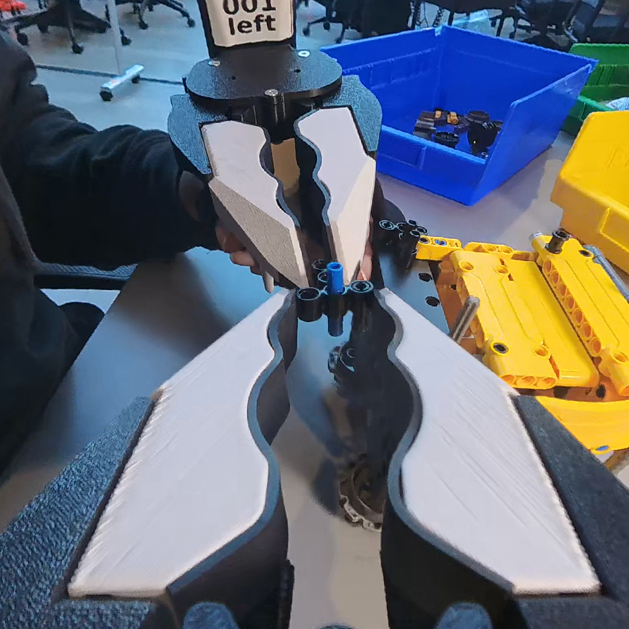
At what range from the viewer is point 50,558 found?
66mm

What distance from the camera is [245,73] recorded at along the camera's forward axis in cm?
23.9

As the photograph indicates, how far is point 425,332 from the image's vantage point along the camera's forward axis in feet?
0.369

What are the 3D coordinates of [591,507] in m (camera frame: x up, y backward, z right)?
(-0.029, -0.069, 0.041)

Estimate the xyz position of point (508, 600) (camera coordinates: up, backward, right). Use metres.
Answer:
(-0.036, -0.059, 0.025)

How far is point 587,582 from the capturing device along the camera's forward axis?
5.9cm

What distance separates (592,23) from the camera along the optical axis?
2.973 meters

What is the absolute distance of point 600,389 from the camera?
0.181 metres

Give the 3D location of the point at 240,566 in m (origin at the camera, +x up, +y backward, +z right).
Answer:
(-0.035, -0.067, -0.010)

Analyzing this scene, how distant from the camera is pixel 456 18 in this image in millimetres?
2418

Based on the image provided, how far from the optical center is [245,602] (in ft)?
0.234

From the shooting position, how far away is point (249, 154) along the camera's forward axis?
202mm
